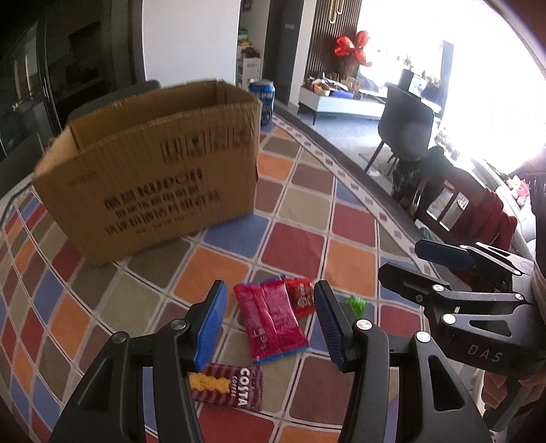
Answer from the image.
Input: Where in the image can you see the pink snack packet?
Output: x=270, y=320
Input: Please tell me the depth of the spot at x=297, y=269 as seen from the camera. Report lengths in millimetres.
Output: 236 millimeters
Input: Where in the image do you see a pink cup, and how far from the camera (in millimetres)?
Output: I can't spot any pink cup.
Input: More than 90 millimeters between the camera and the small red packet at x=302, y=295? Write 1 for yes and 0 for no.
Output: 1
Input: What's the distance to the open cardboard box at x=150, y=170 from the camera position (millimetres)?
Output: 155 millimeters
